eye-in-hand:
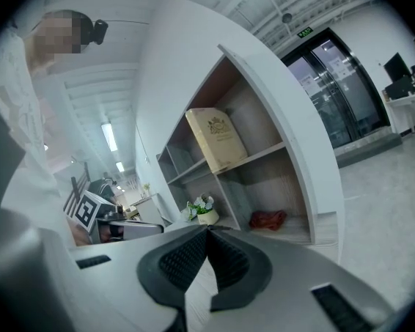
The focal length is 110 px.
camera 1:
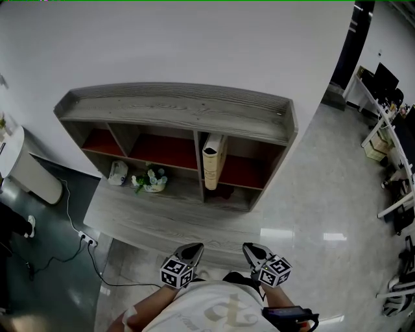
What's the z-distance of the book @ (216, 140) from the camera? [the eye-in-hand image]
1.2 feet

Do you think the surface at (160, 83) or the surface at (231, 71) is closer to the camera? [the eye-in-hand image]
the surface at (231, 71)

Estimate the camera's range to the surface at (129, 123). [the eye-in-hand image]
7.4 feet

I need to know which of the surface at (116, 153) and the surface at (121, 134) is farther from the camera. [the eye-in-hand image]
the surface at (116, 153)

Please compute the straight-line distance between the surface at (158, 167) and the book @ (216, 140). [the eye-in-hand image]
4.3 feet

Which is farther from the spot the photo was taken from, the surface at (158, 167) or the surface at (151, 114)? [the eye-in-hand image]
the surface at (158, 167)

